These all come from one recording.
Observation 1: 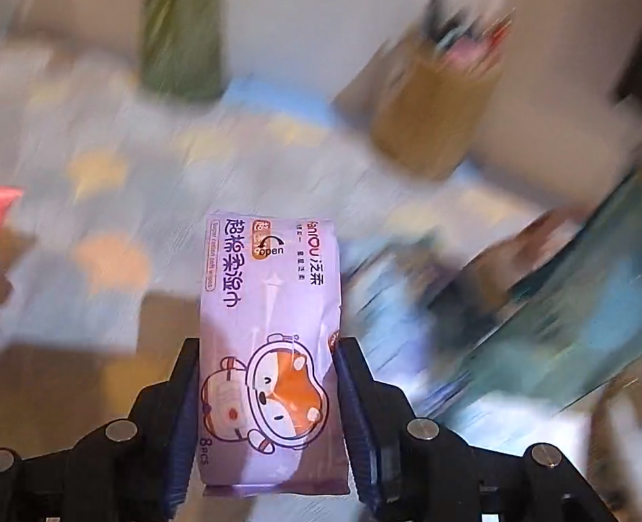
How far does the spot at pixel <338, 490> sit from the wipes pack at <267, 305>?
About 5.8 cm, straight-line.
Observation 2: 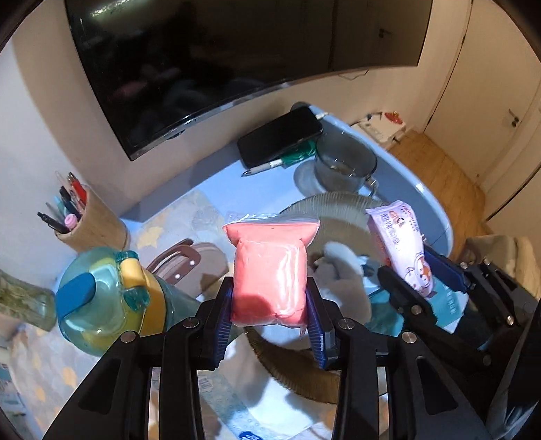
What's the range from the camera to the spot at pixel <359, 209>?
Roughly 29.9 cm from the viewpoint.
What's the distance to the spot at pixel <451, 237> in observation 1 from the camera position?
34.3 cm from the camera.
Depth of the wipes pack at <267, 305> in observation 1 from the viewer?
11.9 cm, roughly.
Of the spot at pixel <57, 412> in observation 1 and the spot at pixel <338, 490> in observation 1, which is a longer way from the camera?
I think the spot at pixel <57, 412> in observation 1.
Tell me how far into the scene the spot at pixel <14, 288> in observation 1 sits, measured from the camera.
The spot at pixel <14, 288> in observation 1 sits about 22.2 cm away.
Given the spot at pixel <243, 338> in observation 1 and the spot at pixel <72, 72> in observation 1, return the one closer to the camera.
Going with the spot at pixel <243, 338> in observation 1.
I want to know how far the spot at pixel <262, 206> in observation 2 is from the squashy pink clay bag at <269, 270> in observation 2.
The distance is about 24.0 cm.
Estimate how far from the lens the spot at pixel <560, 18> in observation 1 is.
Its depth is about 31.3 cm.
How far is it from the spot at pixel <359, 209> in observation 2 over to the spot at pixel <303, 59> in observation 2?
Close to 24.6 cm.
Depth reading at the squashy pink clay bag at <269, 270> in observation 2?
The depth is 10.5 cm.
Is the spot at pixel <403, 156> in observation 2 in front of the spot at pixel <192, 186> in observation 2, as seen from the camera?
No
